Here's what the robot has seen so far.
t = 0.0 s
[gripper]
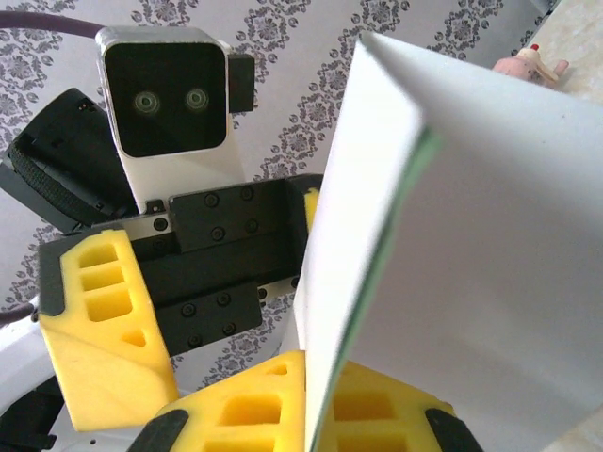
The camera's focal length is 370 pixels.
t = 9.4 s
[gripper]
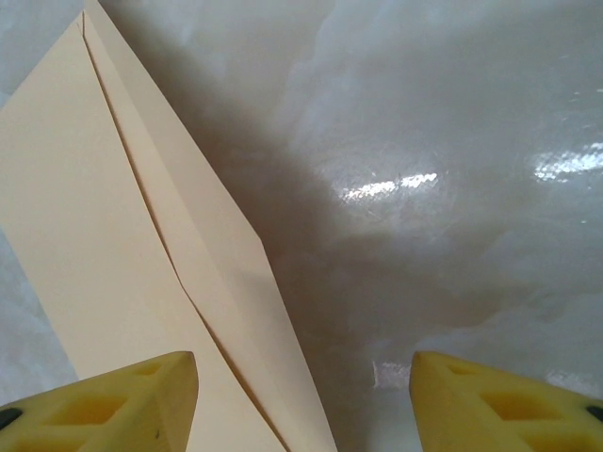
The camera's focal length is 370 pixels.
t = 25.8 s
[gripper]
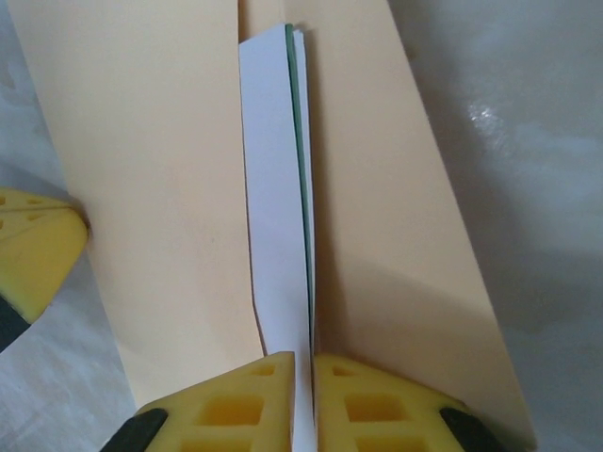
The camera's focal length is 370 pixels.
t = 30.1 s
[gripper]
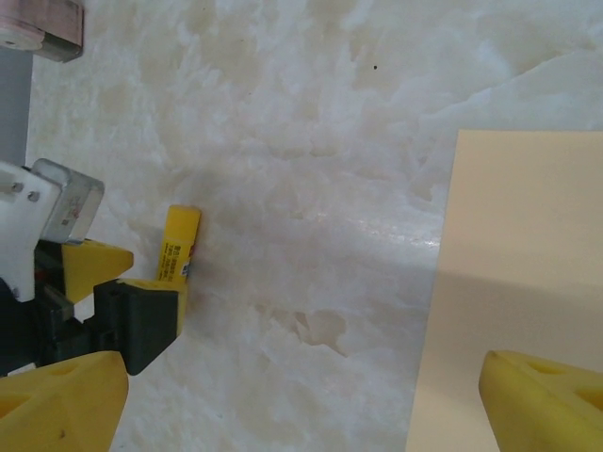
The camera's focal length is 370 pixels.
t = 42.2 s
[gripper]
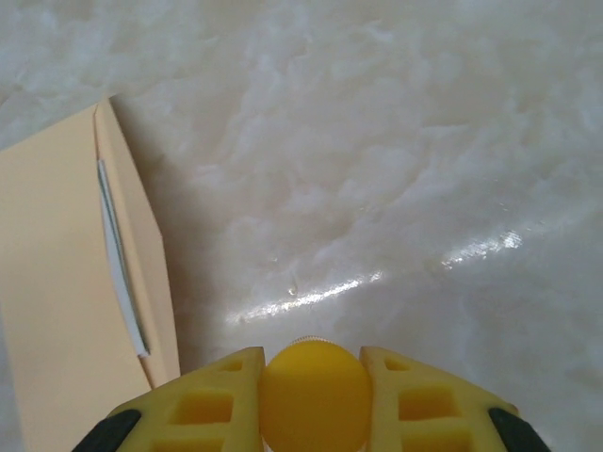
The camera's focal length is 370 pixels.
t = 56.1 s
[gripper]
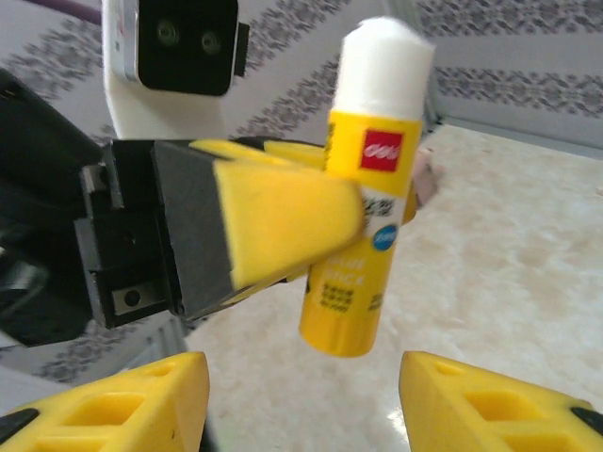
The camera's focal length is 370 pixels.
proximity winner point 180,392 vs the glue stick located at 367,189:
point 180,392
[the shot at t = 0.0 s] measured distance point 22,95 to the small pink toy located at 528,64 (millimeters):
681
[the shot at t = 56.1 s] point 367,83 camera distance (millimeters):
90
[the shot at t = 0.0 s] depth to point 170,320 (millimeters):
156
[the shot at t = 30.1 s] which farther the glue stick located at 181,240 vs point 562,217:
glue stick located at 181,240
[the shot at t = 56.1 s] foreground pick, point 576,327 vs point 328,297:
point 328,297
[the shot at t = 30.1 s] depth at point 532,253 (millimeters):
179
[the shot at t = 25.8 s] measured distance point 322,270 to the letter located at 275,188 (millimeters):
24
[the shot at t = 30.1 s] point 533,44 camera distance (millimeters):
179
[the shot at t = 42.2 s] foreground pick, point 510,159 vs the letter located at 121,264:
point 510,159
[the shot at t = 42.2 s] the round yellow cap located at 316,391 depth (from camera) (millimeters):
79
